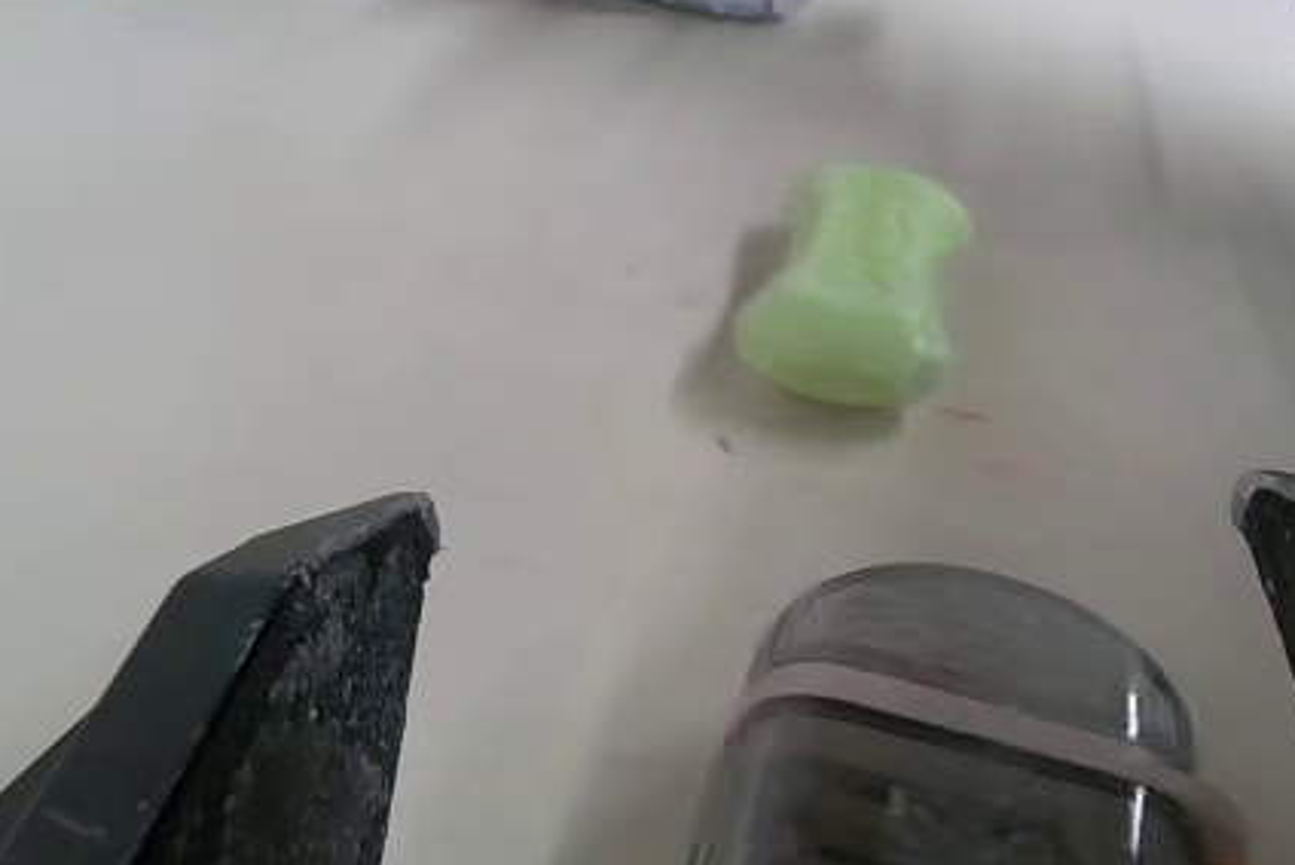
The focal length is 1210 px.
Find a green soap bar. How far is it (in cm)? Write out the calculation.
Pixel: (841, 328)
Endpoints: (791, 251), (942, 325)
Span in pixels = √((942 − 791)² + (325 − 251)²) = 168 px
Real span ≈ 3.8 cm
Distance = focal length × real span / span in pixels = 1210 × 3.8 / 168 = 27.4 cm
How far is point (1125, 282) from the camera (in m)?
0.322
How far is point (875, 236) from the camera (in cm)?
28.4
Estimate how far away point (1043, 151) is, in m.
0.377
